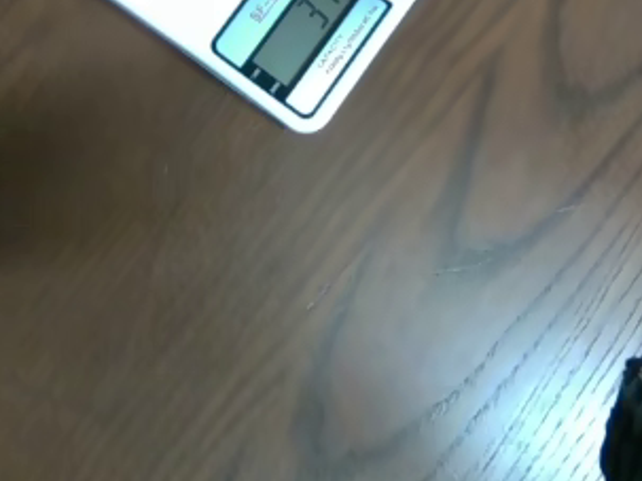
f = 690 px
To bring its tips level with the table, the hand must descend 22.0 cm.
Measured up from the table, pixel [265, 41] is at 2.0 cm.
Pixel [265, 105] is 1.7 cm above the table.
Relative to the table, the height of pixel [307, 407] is 0.0 cm.
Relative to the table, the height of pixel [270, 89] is 1.8 cm.
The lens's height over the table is 31.8 cm.
